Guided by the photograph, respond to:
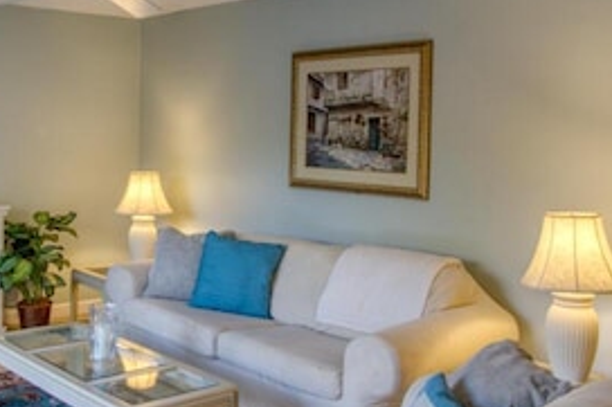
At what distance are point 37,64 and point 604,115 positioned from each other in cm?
388

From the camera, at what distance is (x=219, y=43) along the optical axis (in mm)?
5476

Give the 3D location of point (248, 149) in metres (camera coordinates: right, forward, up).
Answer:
(-0.41, 5.34, 0.38)

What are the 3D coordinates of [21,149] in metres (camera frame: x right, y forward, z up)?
(-2.13, 5.55, 0.40)

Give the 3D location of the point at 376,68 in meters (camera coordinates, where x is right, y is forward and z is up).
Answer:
(0.39, 4.52, 0.78)

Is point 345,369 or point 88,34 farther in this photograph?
point 88,34

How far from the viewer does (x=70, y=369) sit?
3.40 meters

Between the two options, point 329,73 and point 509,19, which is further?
point 329,73

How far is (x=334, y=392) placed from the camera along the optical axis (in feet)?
11.5

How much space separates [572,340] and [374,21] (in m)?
2.07

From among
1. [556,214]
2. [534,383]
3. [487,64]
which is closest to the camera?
[534,383]

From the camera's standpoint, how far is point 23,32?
5.47 m

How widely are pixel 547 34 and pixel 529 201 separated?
80cm

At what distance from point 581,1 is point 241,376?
7.87 ft

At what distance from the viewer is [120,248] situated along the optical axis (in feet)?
20.6

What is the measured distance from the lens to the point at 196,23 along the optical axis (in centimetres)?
564

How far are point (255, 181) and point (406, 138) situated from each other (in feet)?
4.17

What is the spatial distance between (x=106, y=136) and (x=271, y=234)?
1775 mm

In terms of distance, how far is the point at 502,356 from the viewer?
8.08 feet

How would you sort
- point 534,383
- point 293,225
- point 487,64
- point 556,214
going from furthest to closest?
point 293,225 > point 487,64 > point 556,214 > point 534,383

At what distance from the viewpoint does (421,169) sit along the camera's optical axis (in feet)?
14.3

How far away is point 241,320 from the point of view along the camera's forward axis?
428 cm

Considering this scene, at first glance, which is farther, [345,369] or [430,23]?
[430,23]
